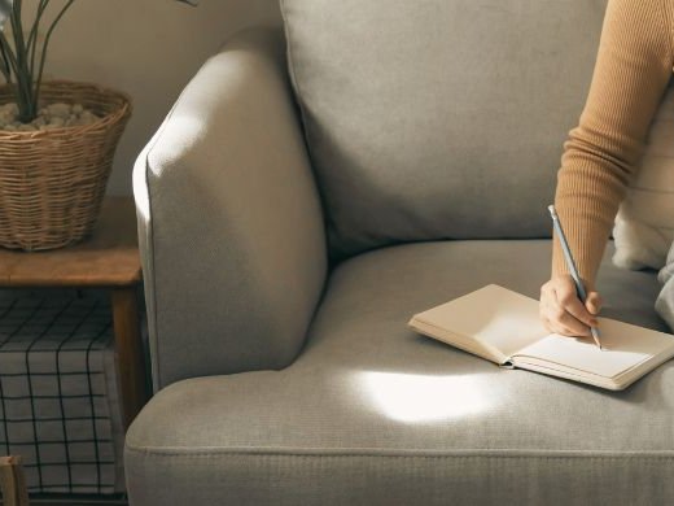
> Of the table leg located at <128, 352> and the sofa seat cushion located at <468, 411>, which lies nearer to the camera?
The sofa seat cushion is closer.
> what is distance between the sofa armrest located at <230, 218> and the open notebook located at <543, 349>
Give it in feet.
Somewhere around 1.2 ft.
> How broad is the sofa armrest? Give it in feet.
That'd be about 0.6 ft.
